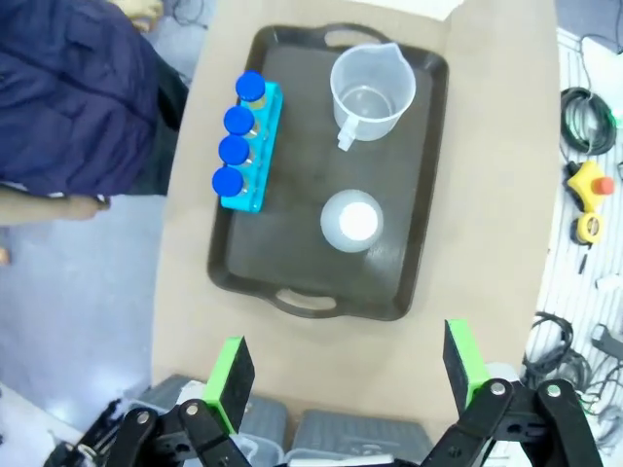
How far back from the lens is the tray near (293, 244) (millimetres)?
about 494 millimetres
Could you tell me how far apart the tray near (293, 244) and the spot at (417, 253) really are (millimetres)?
about 171 millimetres
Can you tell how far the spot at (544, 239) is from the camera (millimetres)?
about 475 millimetres
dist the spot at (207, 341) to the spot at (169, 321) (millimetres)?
about 70 millimetres
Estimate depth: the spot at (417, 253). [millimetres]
about 466 millimetres
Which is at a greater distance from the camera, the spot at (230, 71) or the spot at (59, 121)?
the spot at (230, 71)
